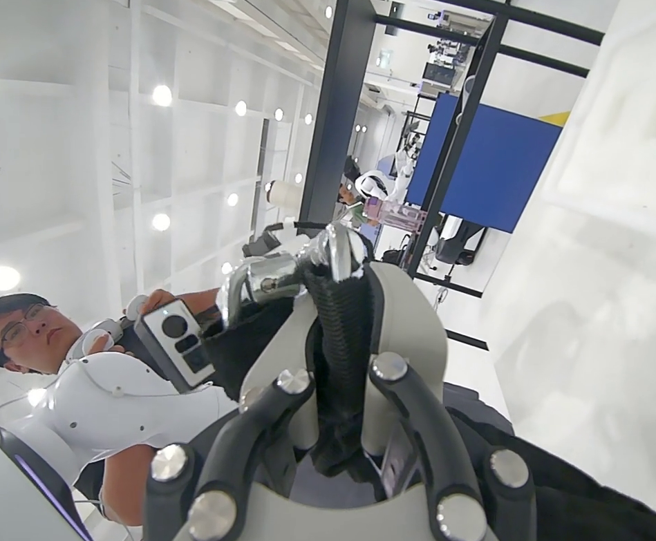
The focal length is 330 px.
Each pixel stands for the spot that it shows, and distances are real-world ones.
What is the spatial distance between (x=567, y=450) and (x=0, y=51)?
196.53 inches

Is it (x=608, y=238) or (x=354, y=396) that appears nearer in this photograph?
(x=354, y=396)

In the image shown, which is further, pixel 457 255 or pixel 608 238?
pixel 457 255

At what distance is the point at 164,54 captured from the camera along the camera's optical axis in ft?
14.665

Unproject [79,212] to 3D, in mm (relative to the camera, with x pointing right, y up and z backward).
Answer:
(-2985, 696, -4088)

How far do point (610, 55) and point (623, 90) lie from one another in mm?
81

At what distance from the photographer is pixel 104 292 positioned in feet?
14.697

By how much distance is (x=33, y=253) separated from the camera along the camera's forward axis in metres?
3.694

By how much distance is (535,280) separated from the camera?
0.457 meters

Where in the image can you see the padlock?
(263, 282)

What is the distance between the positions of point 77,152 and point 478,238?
458.5 centimetres

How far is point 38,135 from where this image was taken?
3568 mm

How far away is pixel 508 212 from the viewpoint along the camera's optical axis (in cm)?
189.5

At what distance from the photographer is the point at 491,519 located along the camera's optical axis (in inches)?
2.28

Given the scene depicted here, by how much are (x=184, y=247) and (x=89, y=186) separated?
1.531 metres

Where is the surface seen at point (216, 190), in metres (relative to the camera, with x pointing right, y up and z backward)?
(-1.883, 1.333, -5.693)

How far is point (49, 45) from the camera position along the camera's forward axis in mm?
3539

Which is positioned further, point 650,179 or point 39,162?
point 39,162
